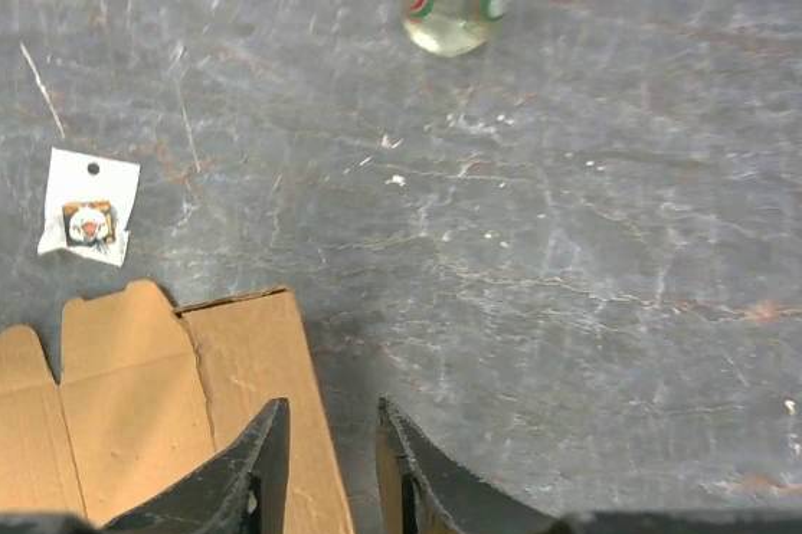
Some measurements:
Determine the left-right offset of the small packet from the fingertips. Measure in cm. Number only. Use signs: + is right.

-14.6

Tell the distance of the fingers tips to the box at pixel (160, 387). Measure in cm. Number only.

21.2

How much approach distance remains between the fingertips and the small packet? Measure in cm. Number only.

21.2

